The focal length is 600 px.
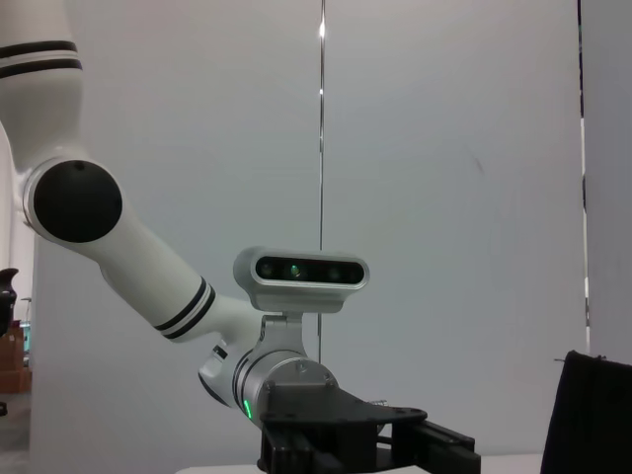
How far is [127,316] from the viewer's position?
842 mm

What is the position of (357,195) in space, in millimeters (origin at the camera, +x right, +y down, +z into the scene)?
(52, -65, 889)

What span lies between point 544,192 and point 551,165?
43mm

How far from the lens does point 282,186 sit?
0.877 meters

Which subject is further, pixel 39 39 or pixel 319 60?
pixel 319 60

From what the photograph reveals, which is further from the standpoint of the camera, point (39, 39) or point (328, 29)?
point (328, 29)

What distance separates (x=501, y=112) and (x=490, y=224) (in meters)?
0.174

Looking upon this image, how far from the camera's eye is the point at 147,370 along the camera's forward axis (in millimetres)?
840

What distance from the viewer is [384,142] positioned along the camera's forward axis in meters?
0.898

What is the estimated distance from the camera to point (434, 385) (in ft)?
2.908

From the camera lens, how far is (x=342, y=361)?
2.860 ft

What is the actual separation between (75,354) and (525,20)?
2.713 feet

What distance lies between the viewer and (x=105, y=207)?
42.0 centimetres

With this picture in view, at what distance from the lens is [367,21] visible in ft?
2.966

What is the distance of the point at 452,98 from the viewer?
0.913 metres

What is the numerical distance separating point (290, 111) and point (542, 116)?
1.272 ft

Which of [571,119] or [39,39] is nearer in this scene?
[39,39]

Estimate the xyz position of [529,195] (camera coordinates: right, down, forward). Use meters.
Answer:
(0.316, -0.066, 0.918)

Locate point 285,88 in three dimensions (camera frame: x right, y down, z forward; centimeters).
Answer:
(-5.4, -22.2, 88.5)

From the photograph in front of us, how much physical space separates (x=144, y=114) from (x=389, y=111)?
357 mm

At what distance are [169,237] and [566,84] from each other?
645 mm
